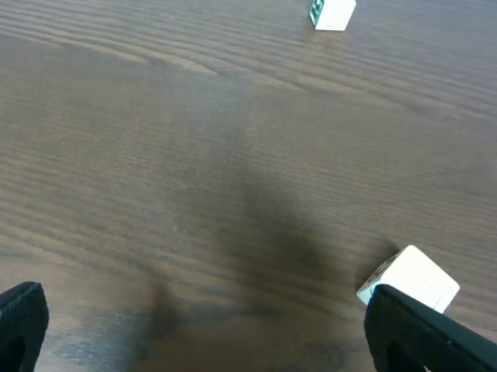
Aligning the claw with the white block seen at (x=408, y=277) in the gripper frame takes 0.103 meters right and 0.049 meters down.
